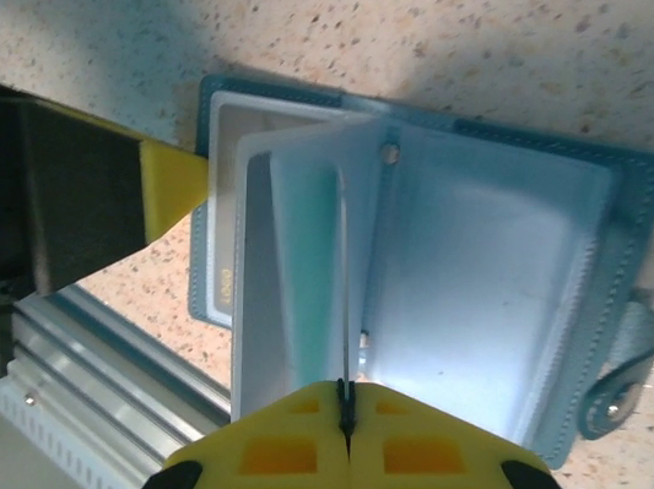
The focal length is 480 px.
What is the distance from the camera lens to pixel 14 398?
37.4 cm

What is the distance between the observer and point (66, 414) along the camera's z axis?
33.8cm

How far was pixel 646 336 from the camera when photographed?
0.138 meters

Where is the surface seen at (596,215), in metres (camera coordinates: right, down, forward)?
(0.076, -0.008, 0.132)

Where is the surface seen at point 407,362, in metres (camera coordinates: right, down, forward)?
(0.030, 0.043, 0.176)

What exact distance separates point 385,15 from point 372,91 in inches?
0.94

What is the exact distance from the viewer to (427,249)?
160 mm

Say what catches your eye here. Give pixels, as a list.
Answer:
- thin teal credit card [317,262]

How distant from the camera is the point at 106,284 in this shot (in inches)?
10.76

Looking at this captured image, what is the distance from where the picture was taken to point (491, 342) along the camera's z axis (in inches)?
6.14

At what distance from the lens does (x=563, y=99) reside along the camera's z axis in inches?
5.15

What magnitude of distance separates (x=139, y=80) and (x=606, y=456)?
0.765 ft

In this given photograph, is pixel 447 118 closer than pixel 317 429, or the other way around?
pixel 317 429

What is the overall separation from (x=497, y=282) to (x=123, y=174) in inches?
4.87

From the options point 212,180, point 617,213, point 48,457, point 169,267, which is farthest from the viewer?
point 48,457

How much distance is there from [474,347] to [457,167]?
0.197 ft

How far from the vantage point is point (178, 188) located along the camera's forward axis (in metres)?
0.175

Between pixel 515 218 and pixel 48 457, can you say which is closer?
pixel 515 218
